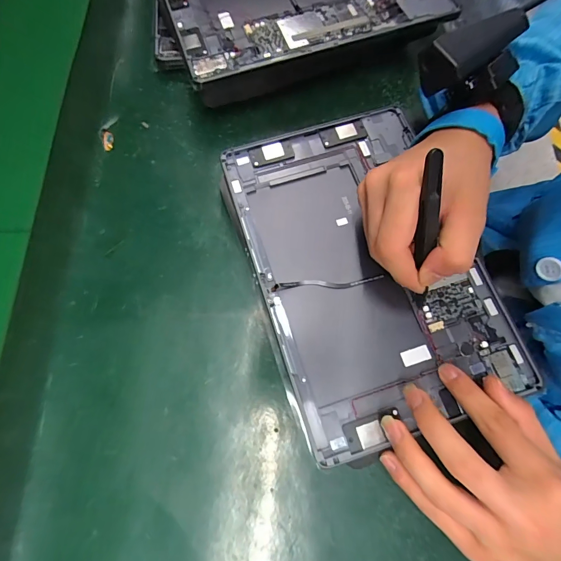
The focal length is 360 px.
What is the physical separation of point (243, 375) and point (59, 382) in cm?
13.8

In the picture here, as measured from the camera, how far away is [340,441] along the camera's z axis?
24.1 centimetres

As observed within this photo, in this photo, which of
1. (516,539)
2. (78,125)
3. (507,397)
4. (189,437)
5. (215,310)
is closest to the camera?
(516,539)

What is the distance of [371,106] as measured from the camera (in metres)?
0.364

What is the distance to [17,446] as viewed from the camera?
0.838 ft

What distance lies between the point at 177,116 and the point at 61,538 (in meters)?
0.354

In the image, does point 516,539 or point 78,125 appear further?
point 78,125

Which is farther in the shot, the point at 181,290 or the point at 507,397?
the point at 181,290

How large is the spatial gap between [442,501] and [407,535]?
0.071m

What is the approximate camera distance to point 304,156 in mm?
309

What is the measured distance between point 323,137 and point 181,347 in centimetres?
21.4

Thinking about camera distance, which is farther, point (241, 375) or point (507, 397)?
point (241, 375)

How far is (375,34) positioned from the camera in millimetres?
322

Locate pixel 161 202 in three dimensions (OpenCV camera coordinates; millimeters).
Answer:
(-107, -70, 321)

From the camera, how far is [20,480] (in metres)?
0.248

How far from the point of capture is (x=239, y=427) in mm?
266

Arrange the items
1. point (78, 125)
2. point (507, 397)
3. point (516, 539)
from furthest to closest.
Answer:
point (78, 125), point (507, 397), point (516, 539)

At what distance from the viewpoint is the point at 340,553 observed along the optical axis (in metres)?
0.242

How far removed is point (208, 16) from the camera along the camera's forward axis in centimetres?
33.6

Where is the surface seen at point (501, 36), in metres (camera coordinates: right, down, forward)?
(0.145, -0.160, 0.234)

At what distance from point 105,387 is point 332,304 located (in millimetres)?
183

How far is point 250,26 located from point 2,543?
0.445m

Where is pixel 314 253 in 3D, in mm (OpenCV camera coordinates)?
(27, -21, 283)
